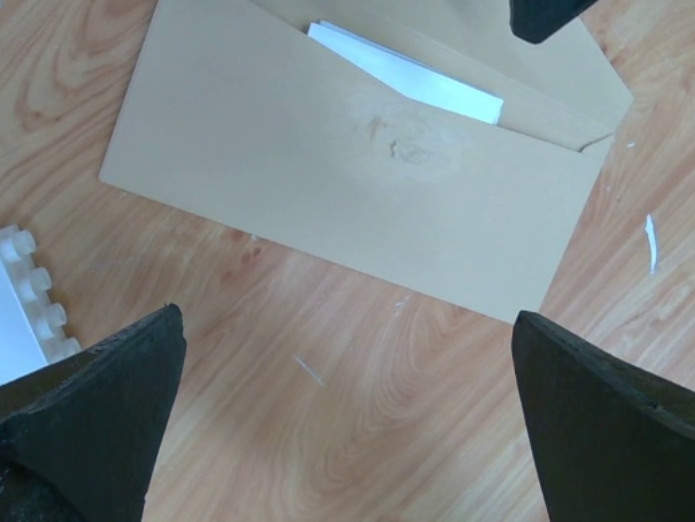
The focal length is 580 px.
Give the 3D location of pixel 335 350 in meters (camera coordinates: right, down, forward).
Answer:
(-0.006, 0.043, 0.280)

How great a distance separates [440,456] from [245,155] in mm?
183

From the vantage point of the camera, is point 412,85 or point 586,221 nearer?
point 412,85

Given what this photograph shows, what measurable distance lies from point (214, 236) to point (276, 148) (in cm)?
4.7

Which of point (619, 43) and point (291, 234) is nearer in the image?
point (291, 234)

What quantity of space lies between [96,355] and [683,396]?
102 millimetres

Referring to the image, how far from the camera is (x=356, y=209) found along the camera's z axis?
0.268m

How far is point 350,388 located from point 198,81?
0.515 ft

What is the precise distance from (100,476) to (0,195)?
0.575 feet

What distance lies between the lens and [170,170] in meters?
0.246

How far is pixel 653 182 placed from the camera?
11.97 inches

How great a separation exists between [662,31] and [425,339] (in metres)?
0.196

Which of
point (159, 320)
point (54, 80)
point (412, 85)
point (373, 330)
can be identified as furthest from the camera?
point (373, 330)

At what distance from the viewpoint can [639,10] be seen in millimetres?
283

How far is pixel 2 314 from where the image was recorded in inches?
8.35

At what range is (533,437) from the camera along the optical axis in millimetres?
133

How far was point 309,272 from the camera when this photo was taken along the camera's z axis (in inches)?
10.60

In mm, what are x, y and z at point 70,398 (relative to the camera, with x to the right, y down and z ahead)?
(-43, 21, 90)

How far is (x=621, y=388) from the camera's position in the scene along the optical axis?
0.094 m

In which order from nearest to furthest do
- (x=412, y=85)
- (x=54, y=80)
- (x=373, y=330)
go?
(x=54, y=80)
(x=412, y=85)
(x=373, y=330)

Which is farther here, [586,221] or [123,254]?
[586,221]

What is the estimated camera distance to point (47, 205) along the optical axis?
0.237m

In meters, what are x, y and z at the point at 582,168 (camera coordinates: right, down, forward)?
(0.119, -0.047, 0.292)
